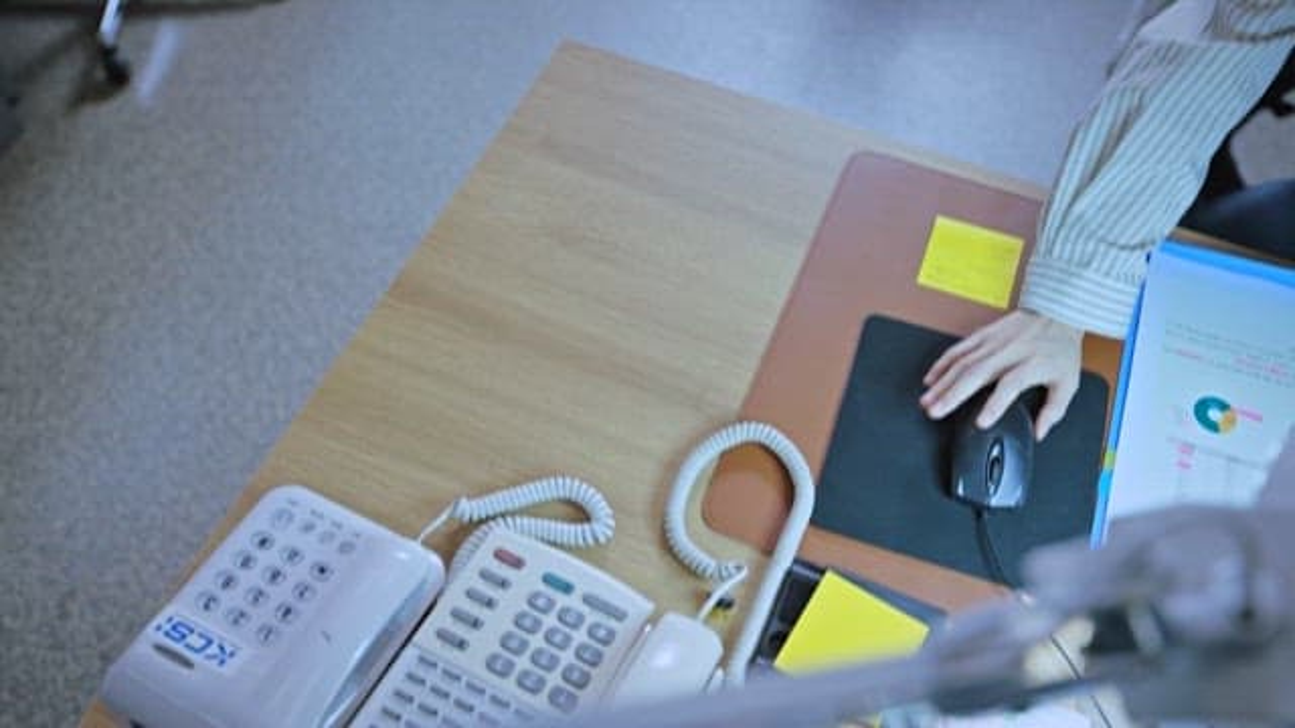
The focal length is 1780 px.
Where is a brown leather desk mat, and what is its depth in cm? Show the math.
Position in the image: (828, 344)
Edge pixels: (800, 555), (925, 170)
Size in pixels = √((925 - 800)² + (555 - 170)²) = 405 px
True size ≈ 33.2 cm
Distance = focal length × true size / size in pixels = 1780 × 33.2 / 405 = 145.9 cm
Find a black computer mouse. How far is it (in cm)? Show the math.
Position in the image: (992, 456)
Edge pixels: (988, 391), (990, 506)
Size in pixels = √((990 - 988)² + (506 - 391)²) = 115 px
True size ≈ 8.7 cm
Distance = focal length × true size / size in pixels = 1780 × 8.7 / 115 = 134.7 cm
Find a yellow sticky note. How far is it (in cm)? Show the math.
Position in the image: (846, 629)
Edge pixels: (788, 638), (919, 619)
Size in pixels = √((919 - 788)² + (638 - 619)²) = 132 px
True size ≈ 9.5 cm
Distance = focal length × true size / size in pixels = 1780 × 9.5 / 132 = 128.1 cm
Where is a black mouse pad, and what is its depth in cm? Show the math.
Position in the image: (917, 464)
Edge pixels: (834, 429), (1093, 510)
Size in pixels = √((1093 - 834)² + (510 - 429)²) = 271 px
True size ≈ 20.6 cm
Distance = focal length × true size / size in pixels = 1780 × 20.6 / 271 = 135.3 cm
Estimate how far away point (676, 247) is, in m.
1.502
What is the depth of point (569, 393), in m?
1.396
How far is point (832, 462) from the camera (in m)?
1.360
